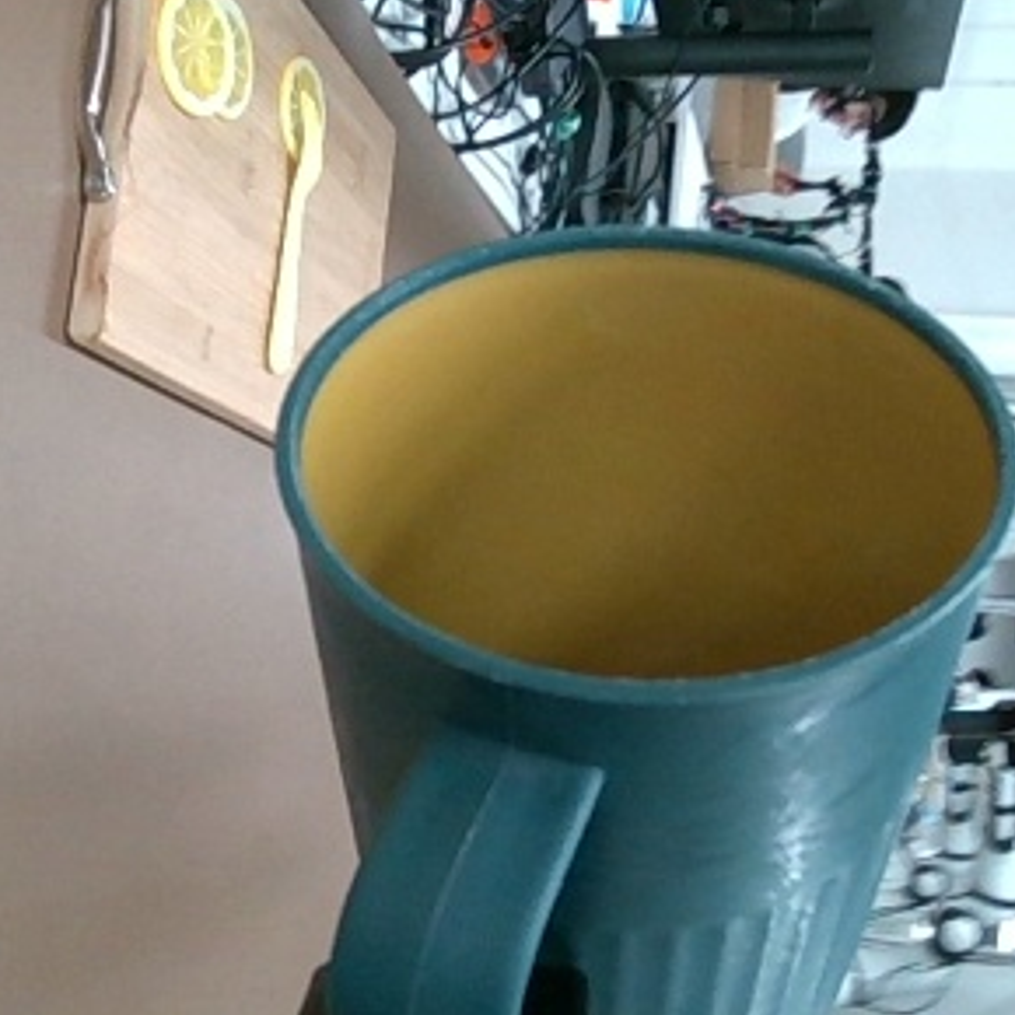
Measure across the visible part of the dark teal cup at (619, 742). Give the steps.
True span ~ 6.4 cm
Edges: (346, 769), (938, 711)
Span in pixels = sqrt((938 - 346)**2 + (769 - 711)**2) = 595 px
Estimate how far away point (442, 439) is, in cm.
17.4
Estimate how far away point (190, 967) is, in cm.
73.6
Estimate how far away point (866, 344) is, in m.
0.17
